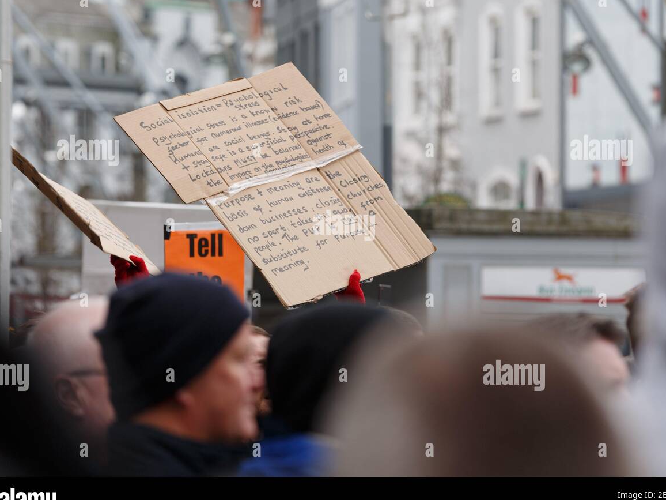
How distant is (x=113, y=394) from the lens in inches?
84.1

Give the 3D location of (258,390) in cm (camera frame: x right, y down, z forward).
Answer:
(-15, 27, 260)

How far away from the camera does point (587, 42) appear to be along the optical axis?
75.1ft

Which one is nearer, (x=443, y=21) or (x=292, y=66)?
(x=292, y=66)

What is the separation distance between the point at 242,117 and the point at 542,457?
2475mm

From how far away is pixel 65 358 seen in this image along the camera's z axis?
102 inches

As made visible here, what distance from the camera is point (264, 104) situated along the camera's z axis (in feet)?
12.8

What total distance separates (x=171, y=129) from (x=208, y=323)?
1742 millimetres

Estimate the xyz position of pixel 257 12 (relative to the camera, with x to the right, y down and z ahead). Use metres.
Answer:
(-2.13, -6.66, 37.56)

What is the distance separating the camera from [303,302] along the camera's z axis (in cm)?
351

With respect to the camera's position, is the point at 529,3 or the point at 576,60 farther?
the point at 529,3

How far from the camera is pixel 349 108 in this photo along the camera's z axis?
2418cm

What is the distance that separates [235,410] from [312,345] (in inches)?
6.3

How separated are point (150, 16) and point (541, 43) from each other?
33169mm

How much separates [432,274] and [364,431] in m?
11.5

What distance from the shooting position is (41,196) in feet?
89.7

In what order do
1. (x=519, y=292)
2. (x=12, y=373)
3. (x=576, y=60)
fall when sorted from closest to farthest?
(x=12, y=373) < (x=519, y=292) < (x=576, y=60)

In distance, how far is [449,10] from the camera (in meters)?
30.1

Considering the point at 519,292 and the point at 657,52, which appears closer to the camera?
the point at 519,292

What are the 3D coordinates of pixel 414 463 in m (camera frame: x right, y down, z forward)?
(0.09, 0.24, 1.47)

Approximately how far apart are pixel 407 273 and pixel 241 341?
32.8ft

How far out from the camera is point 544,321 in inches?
111

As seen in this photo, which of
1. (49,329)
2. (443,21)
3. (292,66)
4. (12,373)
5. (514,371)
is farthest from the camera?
(443,21)
